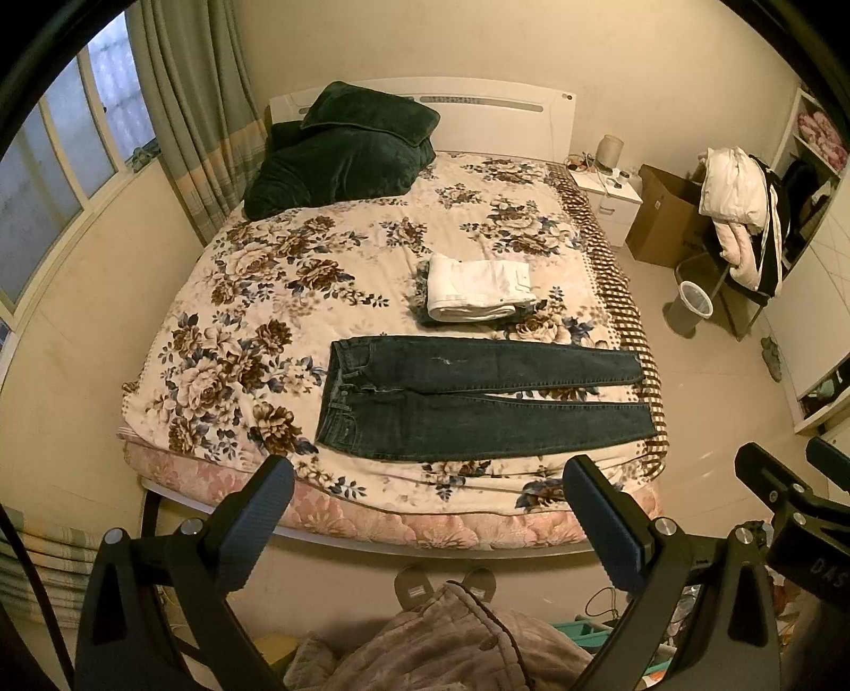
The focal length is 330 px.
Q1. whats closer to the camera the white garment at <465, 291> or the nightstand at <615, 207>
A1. the white garment

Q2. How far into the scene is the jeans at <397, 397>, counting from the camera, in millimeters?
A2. 819 mm

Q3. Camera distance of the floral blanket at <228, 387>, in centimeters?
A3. 83.1 cm

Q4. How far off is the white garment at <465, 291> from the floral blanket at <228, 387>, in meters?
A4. 0.742 m

